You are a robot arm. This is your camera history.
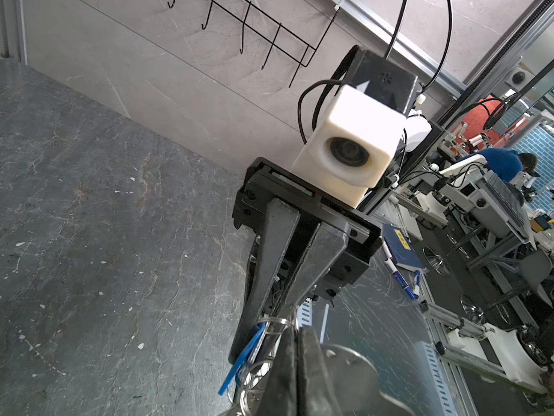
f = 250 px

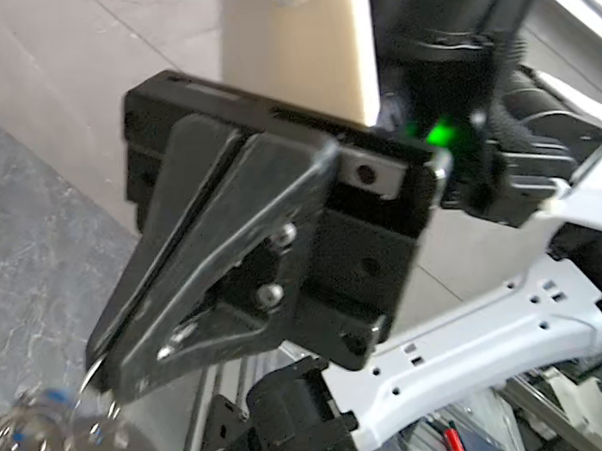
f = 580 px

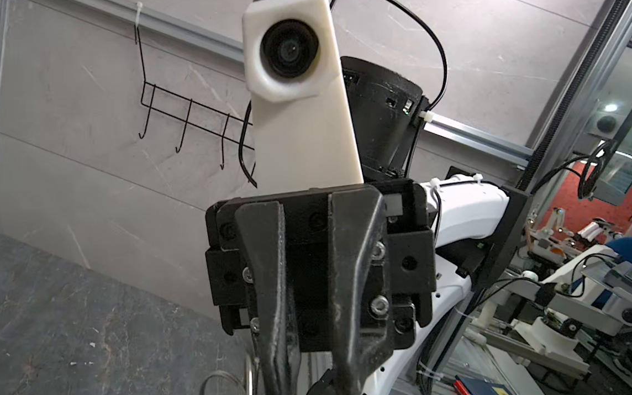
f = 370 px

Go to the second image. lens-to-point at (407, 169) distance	18.1 centimetres
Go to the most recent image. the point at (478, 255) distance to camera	47.4 centimetres
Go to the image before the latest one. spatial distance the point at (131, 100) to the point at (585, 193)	26.9 centimetres
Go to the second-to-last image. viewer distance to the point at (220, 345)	16.8 centimetres
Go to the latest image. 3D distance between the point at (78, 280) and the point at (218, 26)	52.2 centimetres
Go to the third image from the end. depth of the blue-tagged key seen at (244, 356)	11.8 centimetres
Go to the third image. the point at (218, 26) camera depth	66.8 centimetres
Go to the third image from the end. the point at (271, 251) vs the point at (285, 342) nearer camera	the point at (285, 342)
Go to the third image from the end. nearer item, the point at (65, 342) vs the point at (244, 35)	the point at (65, 342)
